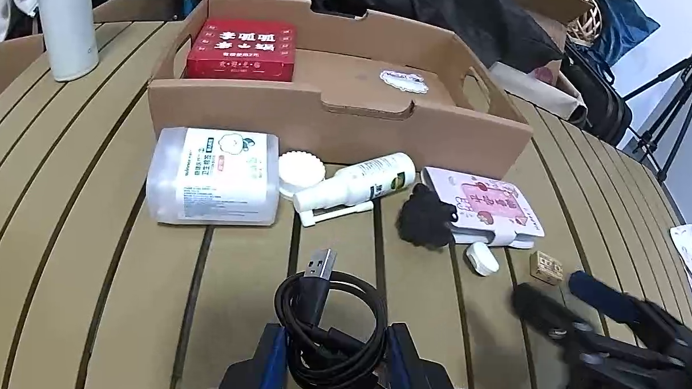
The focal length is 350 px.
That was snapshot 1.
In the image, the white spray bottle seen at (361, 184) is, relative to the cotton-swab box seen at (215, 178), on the right.
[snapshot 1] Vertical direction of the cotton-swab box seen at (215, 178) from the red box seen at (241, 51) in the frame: down
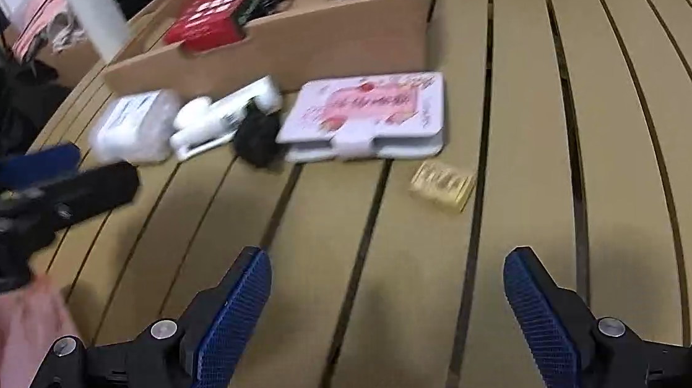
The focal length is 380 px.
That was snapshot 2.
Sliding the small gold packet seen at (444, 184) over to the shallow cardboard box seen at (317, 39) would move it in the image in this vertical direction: up.
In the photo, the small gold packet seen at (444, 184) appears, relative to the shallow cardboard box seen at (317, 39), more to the right.
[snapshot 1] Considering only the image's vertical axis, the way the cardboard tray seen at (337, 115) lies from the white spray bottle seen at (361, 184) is up.
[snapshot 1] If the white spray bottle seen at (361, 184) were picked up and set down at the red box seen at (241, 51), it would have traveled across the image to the left.
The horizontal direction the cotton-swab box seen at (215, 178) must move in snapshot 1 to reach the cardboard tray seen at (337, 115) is right.
